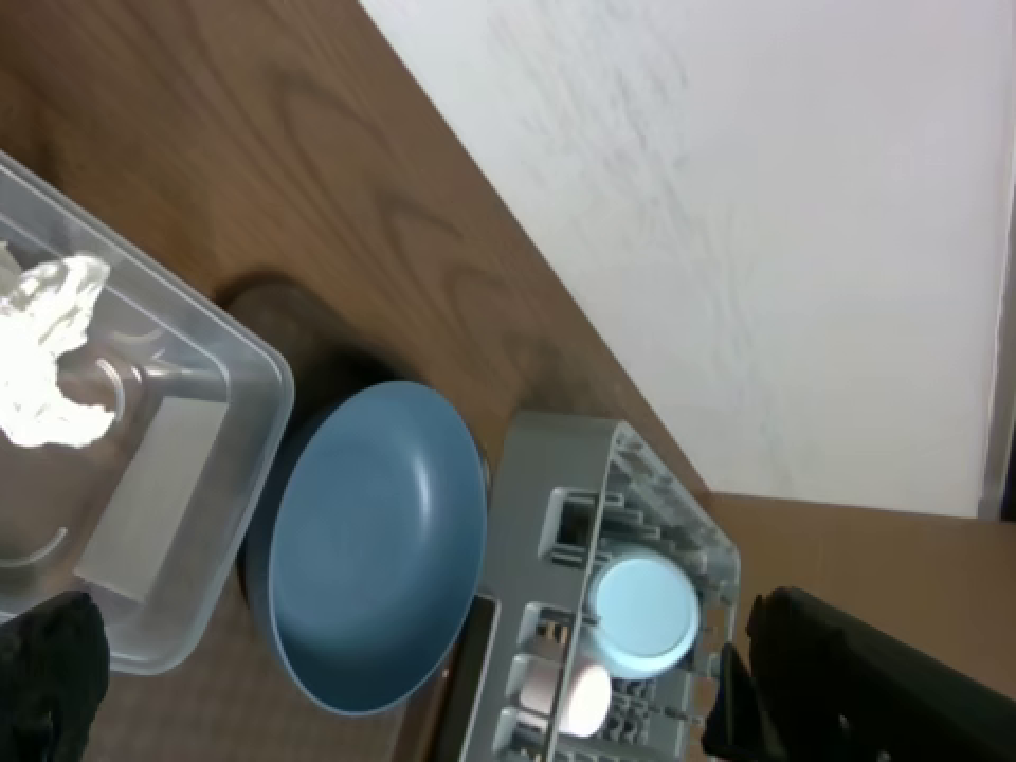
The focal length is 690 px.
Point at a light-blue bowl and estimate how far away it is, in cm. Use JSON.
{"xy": [365, 547], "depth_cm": 47.3}
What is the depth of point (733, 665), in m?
0.645
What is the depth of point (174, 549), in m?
0.281
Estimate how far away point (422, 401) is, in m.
0.459
